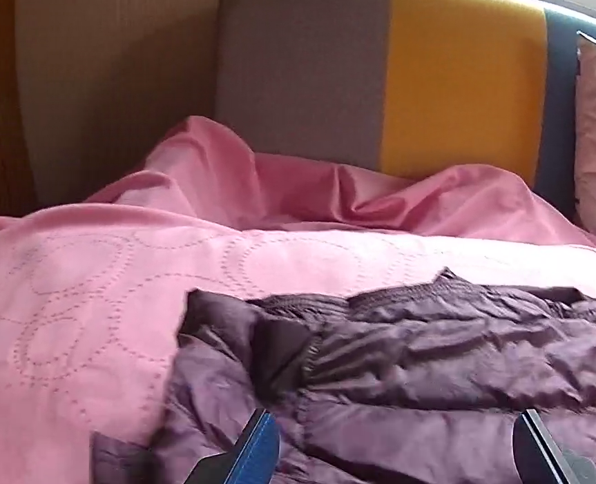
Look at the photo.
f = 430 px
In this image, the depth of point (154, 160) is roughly 731 mm.
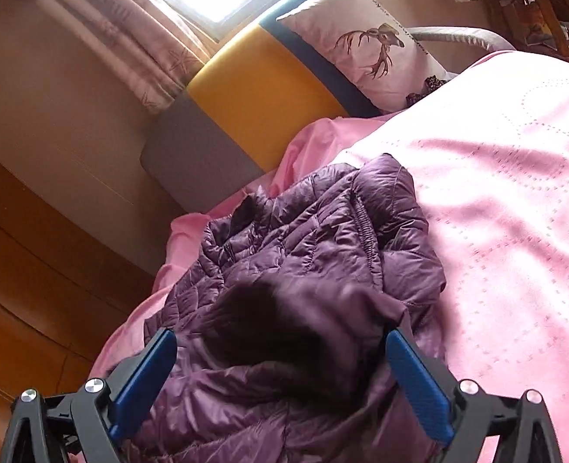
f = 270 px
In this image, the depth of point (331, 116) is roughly 885 mm.
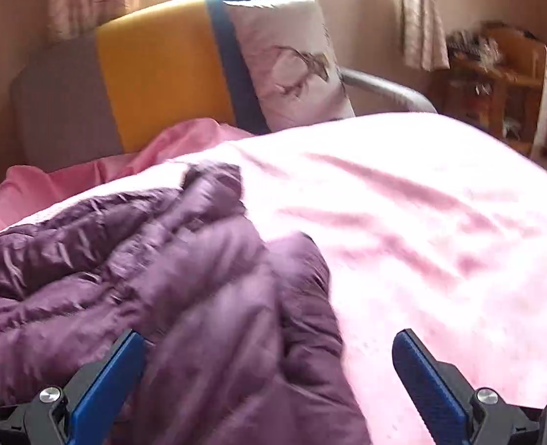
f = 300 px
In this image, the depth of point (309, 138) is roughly 403 mm.
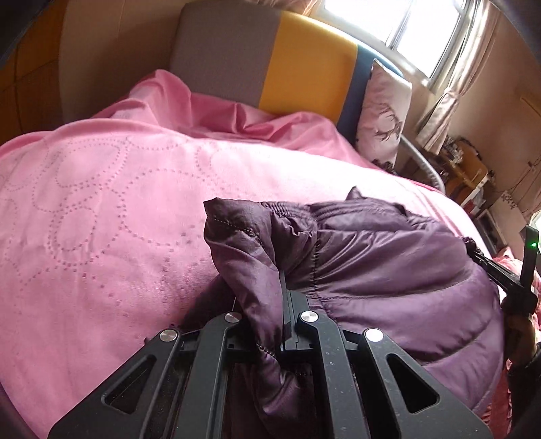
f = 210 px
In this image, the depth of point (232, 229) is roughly 106 mm.
